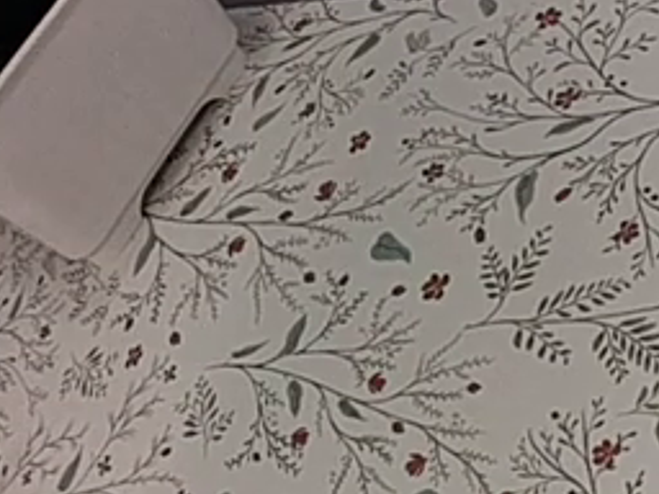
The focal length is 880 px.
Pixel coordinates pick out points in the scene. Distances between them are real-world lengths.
Q: So how far is the spot at pixel (601,21) from the spot at pixel (364,268)? Round it.
A: 21 centimeters.
Q: Can you tell me whether the spot at pixel (63,127) or the spot at pixel (364,268) is closer to the camera?
A: The spot at pixel (364,268).
Q: Give the depth of the spot at pixel (500,29) relative to the camera. Round it.
A: 55 centimeters.
Q: I'd like the distance from the camera to the spot at pixel (145,248). Round it.
A: 65 centimeters.
Q: Give the depth of the spot at pixel (601,21) relative to the camera. Round it.
A: 50 centimeters.
